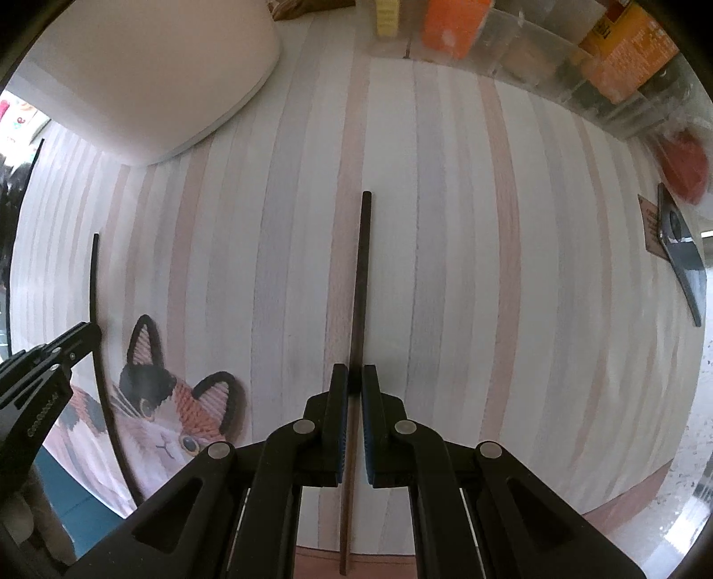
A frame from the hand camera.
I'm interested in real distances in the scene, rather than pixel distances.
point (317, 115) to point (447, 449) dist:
0.161 metres.
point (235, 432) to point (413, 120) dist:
0.196 metres.
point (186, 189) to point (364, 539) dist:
0.242 metres.
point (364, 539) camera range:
0.128 metres.
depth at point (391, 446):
0.070 metres.
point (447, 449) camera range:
0.064 metres.
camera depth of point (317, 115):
0.123 metres.
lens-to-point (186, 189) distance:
0.127 metres.
